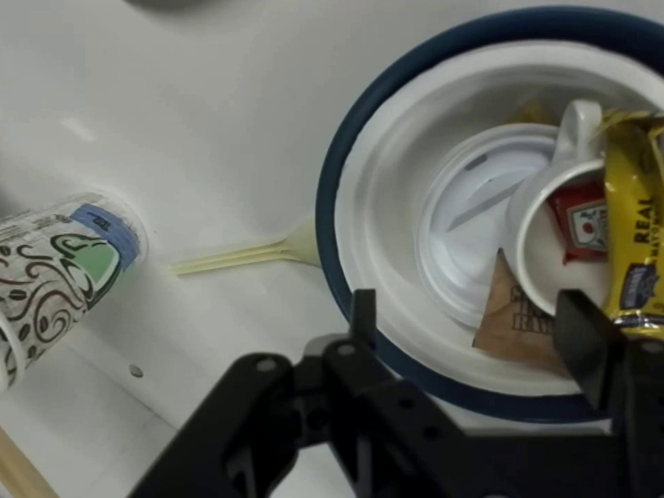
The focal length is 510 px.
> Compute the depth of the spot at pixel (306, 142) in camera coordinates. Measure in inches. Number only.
10.8
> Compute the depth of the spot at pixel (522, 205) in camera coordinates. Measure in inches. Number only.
7.4
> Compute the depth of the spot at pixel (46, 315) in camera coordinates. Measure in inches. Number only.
10.9
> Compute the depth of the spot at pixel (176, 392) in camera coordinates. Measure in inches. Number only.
16.7
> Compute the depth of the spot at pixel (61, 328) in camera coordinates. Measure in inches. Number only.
11.4
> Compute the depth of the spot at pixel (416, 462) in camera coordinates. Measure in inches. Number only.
3.1
